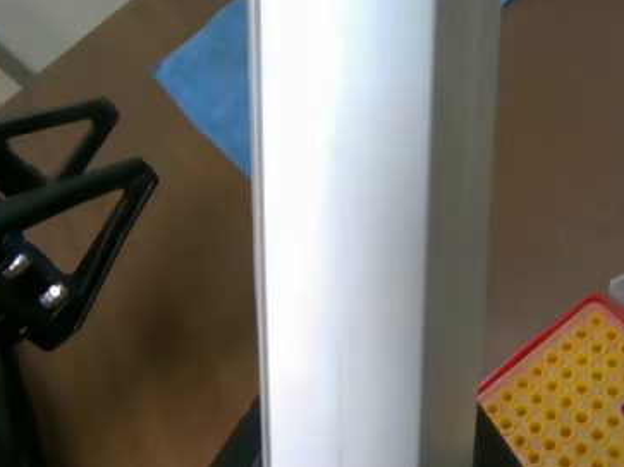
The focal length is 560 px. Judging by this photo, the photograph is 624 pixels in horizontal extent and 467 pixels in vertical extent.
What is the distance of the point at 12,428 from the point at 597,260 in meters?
0.41

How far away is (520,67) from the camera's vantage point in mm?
420

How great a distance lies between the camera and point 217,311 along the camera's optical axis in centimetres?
43.2

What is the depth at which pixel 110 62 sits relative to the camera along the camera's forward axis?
71.2 cm

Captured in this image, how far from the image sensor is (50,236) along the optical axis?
580mm

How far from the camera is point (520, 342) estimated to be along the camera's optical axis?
12.53 inches

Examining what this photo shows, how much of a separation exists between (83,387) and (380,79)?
0.47 metres

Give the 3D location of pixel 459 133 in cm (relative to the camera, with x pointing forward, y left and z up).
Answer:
(5.3, -1.4, 1.0)

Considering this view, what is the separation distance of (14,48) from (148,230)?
1.23 m

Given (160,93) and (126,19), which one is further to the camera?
(126,19)

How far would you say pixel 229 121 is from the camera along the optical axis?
1.775 ft

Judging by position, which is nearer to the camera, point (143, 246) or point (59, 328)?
point (59, 328)

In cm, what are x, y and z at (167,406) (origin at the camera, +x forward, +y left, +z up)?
(41.0, 10.1, -12.2)

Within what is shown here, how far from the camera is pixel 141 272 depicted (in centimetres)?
49.4

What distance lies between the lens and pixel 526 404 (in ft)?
0.81

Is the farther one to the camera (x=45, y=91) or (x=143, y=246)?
(x=45, y=91)

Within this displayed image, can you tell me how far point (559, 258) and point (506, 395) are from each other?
4.68 inches

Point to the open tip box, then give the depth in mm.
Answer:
(621, 428), 225 mm
